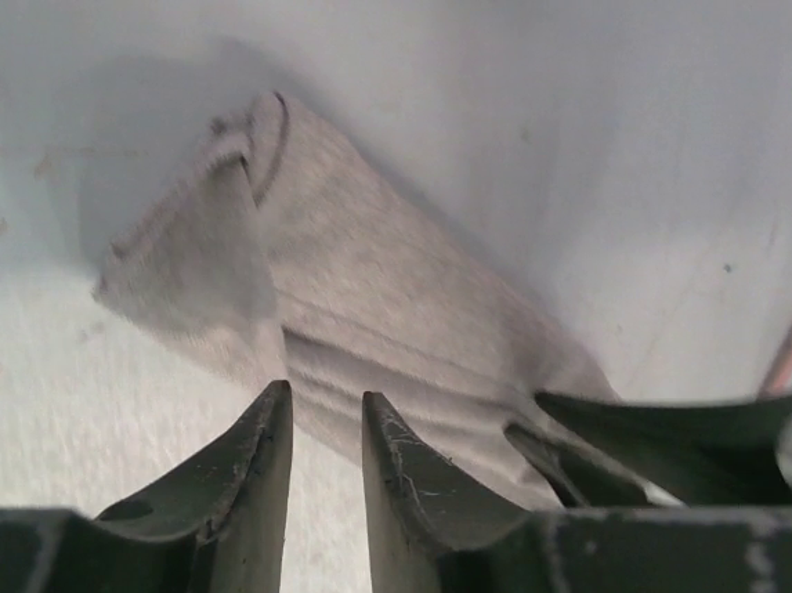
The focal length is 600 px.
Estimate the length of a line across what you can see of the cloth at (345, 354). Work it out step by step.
True size ≈ 8.9 cm
Opposite edges: (300, 427), (430, 221)
Size in pixels = √((430 - 300)² + (427 - 221)²) = 244 px
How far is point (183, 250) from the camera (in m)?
0.17
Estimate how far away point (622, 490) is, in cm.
19.9
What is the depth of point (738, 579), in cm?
3.1
